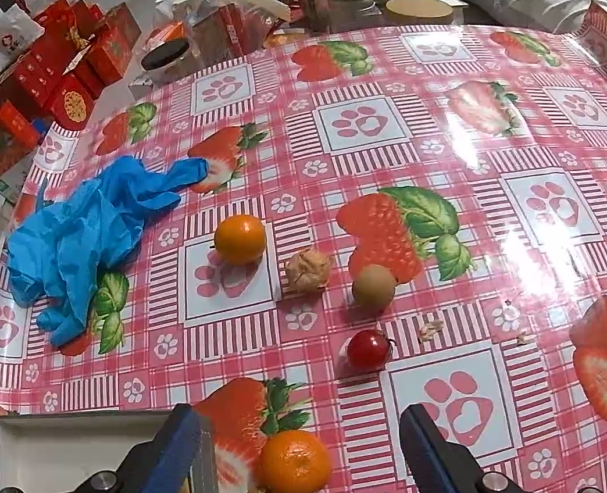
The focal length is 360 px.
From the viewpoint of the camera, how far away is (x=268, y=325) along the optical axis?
22.3cm

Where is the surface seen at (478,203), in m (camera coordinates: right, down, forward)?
(0.126, -0.036, 0.240)

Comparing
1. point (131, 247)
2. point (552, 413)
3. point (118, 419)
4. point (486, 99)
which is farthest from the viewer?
point (486, 99)

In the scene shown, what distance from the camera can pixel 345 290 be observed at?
225mm

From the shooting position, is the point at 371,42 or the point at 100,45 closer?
the point at 371,42

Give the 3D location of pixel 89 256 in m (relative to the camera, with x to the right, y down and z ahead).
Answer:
(-0.166, 0.001, 0.245)

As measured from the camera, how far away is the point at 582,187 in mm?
231

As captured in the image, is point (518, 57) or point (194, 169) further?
point (518, 57)

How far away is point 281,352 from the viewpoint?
0.695 feet

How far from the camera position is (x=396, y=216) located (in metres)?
0.246

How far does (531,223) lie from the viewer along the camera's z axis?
22.3cm

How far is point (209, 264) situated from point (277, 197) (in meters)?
0.074

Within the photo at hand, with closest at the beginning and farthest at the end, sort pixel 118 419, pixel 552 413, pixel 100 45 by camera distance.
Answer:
pixel 552 413 → pixel 118 419 → pixel 100 45

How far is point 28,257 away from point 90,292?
0.104 metres

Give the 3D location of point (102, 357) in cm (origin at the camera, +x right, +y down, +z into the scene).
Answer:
(-15.6, 7.9, 23.6)

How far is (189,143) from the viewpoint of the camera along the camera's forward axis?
0.343 metres

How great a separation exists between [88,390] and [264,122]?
0.923 feet

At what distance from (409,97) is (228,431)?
31.9 cm

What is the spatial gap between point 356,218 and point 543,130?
20.8 centimetres

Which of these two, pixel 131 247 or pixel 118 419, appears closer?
pixel 118 419

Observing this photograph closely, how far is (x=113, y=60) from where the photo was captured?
174.7 centimetres

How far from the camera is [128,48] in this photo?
6.536 ft

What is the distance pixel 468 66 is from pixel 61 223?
0.435 metres
